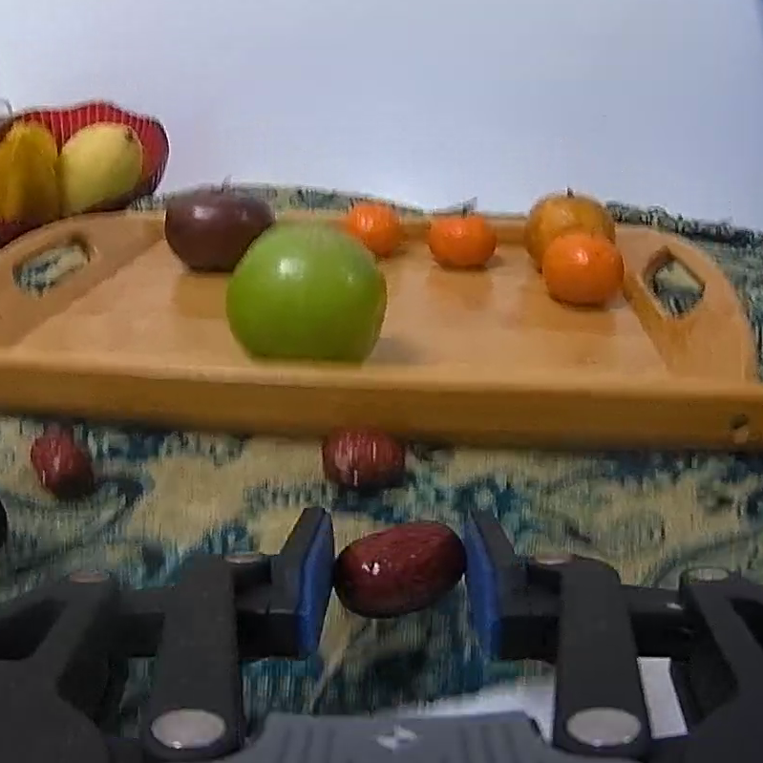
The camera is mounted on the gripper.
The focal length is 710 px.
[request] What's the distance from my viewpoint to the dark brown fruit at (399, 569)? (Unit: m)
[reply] 0.130 m
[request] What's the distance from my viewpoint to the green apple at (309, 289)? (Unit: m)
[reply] 0.244 m
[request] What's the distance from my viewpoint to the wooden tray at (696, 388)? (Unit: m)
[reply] 0.229 m
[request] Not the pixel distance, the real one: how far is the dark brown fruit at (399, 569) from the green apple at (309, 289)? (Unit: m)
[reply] 0.133 m
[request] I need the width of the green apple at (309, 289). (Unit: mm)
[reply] 58 mm
